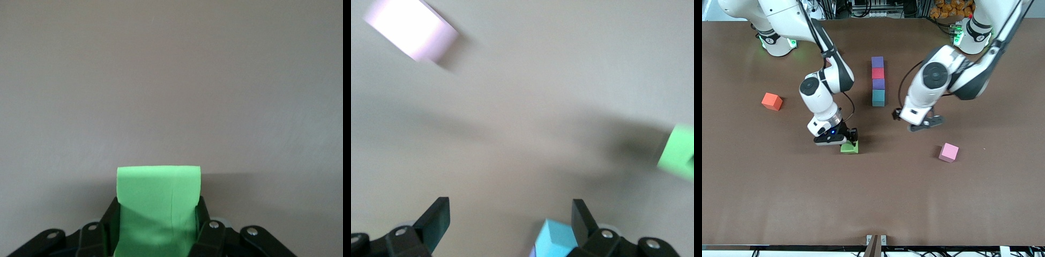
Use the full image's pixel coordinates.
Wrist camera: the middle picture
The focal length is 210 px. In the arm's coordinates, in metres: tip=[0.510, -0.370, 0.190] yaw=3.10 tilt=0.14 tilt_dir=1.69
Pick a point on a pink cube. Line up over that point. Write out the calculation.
Pink cube: pixel (411, 29)
Spot straight below the gripper: (515, 142)
Gap right in the image ≈ -0.118 m
Gap up in the image ≈ 0.163 m
Image right, in the arm's axes = (cos(yaw), sin(yaw)) = (cos(3.10), sin(3.10)) = (-0.999, 0.042)
Image up, in the arm's axes = (-sin(yaw), cos(yaw)) = (-0.042, -0.999)
Move = gap right · image right + gap up · image up = -0.118 · (-0.999, 0.042) + 0.163 · (-0.042, -0.999) = (0.111, -0.168) m
Target = tip + move = (0.510, -0.370) + (0.111, -0.168) = (0.621, -0.538) m
Distance to move = √(0.111² + (-0.168)²) = 0.201 m
Lined up already (within 0.02 m)? 0.201 ≥ 0.02, so no
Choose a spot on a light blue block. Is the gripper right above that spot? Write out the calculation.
Light blue block: pixel (557, 239)
Spot straight below the gripper: (515, 142)
Gap right in the image ≈ 0.067 m
Gap up in the image ≈ -0.158 m
Image right, in the arm's axes = (cos(yaw), sin(yaw)) = (cos(3.10), sin(3.10)) = (-0.999, 0.042)
Image up, in the arm's axes = (-sin(yaw), cos(yaw)) = (-0.042, -0.999)
Move = gap right · image right + gap up · image up = 0.067 · (-0.999, 0.042) + (-0.158) · (-0.042, -0.999) = (-0.060, 0.161) m
Target = tip + move = (0.510, -0.370) + (-0.060, 0.161) = (0.450, -0.209) m
Distance to move = √((-0.060)² + 0.161²) = 0.172 m
Lined up (within 0.02 m)? 0.172 ≥ 0.02, so no
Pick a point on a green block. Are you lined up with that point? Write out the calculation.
Green block: pixel (678, 151)
Spot straight below the gripper: (515, 142)
Gap right in the image ≈ 0.227 m
Gap up in the image ≈ 0.000 m
Image right, in the arm's axes = (cos(yaw), sin(yaw)) = (cos(3.10), sin(3.10)) = (-0.999, 0.042)
Image up, in the arm's axes = (-sin(yaw), cos(yaw)) = (-0.042, -0.999)
Move = gap right · image right + gap up · image up = 0.227 · (-0.999, 0.042) + 0.000 · (-0.042, -0.999) = (-0.227, 0.010) m
Target = tip + move = (0.510, -0.370) + (-0.227, 0.010) = (0.283, -0.360) m
Distance to move = √((-0.227)² + 0.010²) = 0.227 m
Lined up (within 0.02 m)? 0.227 ≥ 0.02, so no
